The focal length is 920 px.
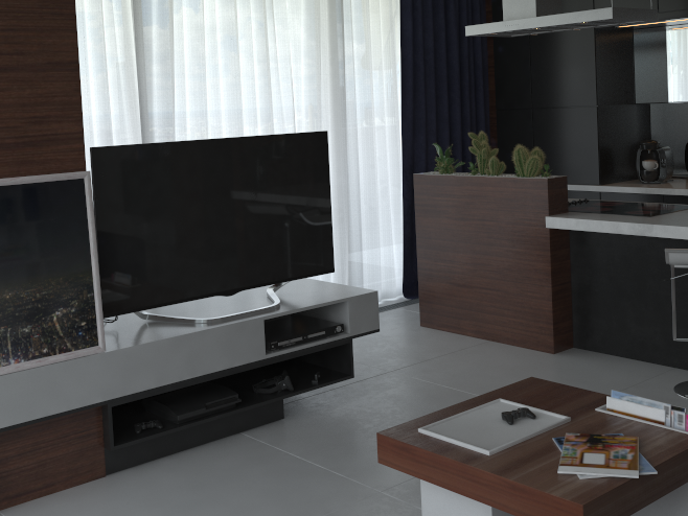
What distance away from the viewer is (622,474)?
2617 mm

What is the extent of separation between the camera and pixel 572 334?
205 inches

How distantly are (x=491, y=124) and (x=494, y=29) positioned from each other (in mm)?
1855

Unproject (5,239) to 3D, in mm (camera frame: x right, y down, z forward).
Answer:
(-1224, -69, 3376)

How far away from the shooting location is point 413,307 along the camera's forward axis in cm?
643

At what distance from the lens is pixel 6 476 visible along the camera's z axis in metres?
3.50

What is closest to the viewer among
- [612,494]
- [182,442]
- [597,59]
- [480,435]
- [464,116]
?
[612,494]

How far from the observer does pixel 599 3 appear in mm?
6240

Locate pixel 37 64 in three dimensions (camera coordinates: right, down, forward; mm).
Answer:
(-1139, -719, 3388)

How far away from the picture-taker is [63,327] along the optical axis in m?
3.53

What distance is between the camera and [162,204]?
13.0 feet

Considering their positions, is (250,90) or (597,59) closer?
(250,90)

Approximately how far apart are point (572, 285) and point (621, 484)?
2656mm

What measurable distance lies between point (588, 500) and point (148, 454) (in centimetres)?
199

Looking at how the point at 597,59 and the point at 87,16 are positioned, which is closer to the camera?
the point at 87,16

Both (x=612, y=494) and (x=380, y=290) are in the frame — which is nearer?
(x=612, y=494)

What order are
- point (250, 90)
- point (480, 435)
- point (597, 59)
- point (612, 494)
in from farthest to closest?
point (597, 59) > point (250, 90) > point (480, 435) > point (612, 494)

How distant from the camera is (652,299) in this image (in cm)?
478

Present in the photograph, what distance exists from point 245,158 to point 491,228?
5.68ft

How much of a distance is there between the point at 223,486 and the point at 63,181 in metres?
1.30

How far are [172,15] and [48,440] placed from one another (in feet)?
8.86

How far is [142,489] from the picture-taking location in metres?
3.61

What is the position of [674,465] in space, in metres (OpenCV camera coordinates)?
(0.97, 0.60, 2.76)
